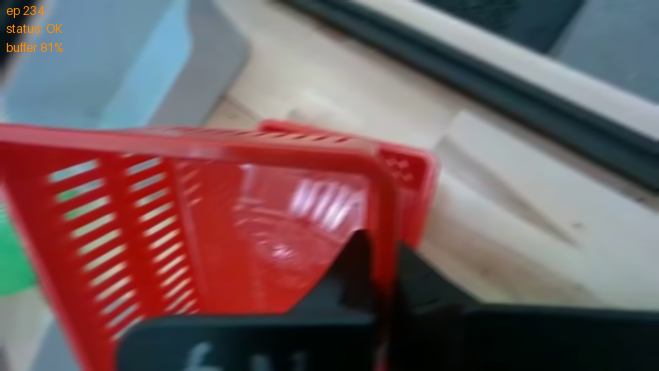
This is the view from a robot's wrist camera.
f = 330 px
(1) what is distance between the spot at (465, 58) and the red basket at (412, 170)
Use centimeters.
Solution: Approximately 11.0 cm.
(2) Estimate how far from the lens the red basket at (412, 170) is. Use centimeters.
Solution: It's roughly 18.7 cm from the lens.
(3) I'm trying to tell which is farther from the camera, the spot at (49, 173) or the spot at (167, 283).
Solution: The spot at (167, 283), I'd say.
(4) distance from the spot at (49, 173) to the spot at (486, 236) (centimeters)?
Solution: 23.2 cm
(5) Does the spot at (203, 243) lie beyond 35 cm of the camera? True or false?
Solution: False
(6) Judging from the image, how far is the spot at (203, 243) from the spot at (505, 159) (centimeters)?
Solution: Approximately 20.0 cm.
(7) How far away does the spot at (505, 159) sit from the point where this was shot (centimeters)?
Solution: Close to 22.8 cm.
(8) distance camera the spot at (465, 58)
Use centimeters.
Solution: It's 23.8 cm away.
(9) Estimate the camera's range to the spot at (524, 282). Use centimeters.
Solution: Looks like 21.0 cm.
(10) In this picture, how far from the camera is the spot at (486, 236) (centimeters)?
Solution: 22.2 cm.
